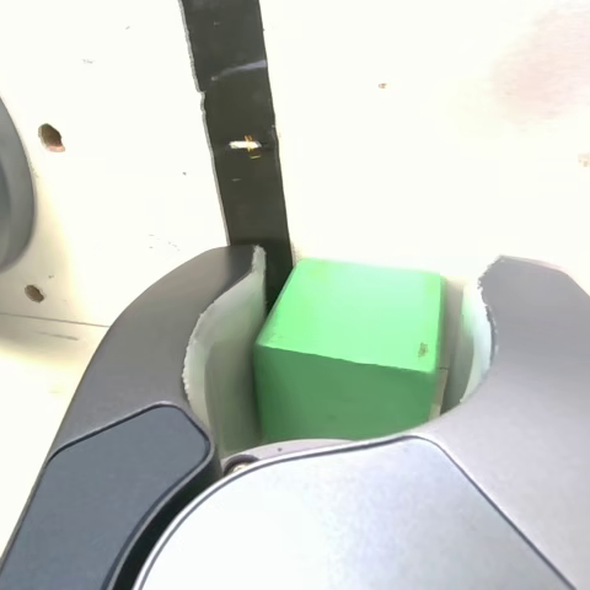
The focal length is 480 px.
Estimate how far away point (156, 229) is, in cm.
14.9
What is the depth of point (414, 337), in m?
0.104
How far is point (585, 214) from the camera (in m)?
0.106
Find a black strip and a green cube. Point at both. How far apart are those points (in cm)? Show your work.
Black strip: at (223, 27), depth ≈ 11.0 cm
Green cube: at (346, 350), depth ≈ 10.3 cm
Offset across the image ≈ 7.8 cm
Depth offset = 11.0 - 10.3 = 0.7 cm
Distance = √(offset across the image² + depth offset²) = √(7.8² + 0.7²) = 7.8 cm
